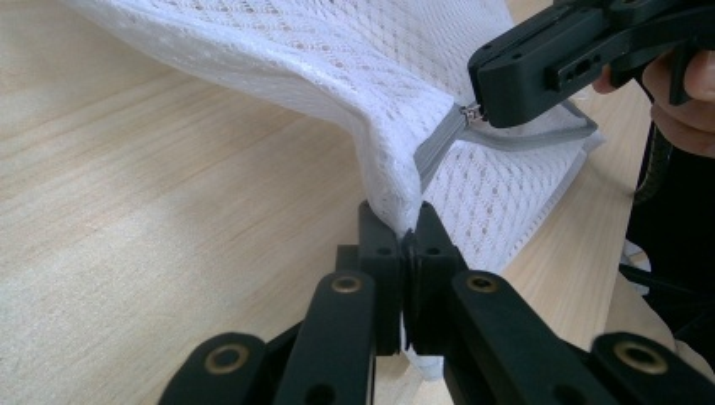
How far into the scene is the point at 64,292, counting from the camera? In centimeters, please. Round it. 10 centimeters
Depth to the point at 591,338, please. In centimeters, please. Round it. 21 centimeters
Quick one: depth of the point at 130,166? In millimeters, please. 117 millimeters
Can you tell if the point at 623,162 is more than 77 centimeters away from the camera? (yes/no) No
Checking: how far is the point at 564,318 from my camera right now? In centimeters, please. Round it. 21 centimeters
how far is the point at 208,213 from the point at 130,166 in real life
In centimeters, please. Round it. 3 centimeters
